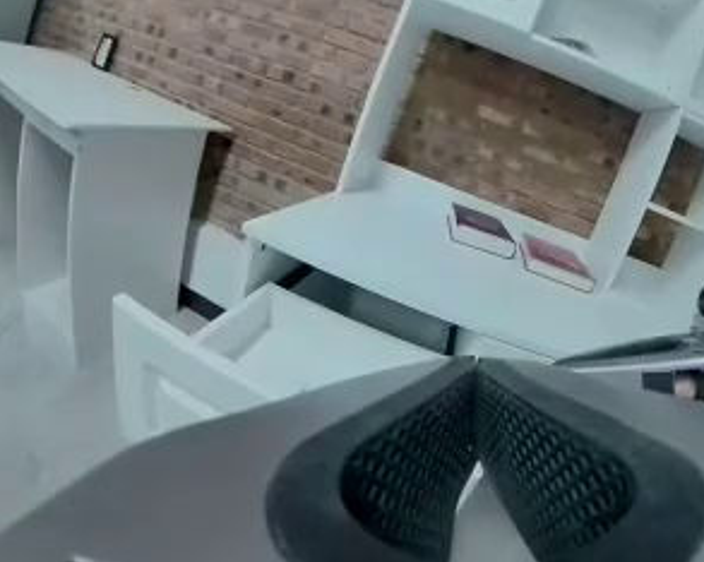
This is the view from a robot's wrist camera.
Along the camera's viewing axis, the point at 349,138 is 1.135 m out.
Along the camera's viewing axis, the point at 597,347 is 0.519 m out.
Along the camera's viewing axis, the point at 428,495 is 0.092 m out.
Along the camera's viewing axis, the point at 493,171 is 1.012 m out.
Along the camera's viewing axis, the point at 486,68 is 0.900 m out.
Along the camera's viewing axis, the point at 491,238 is 0.806 m out.
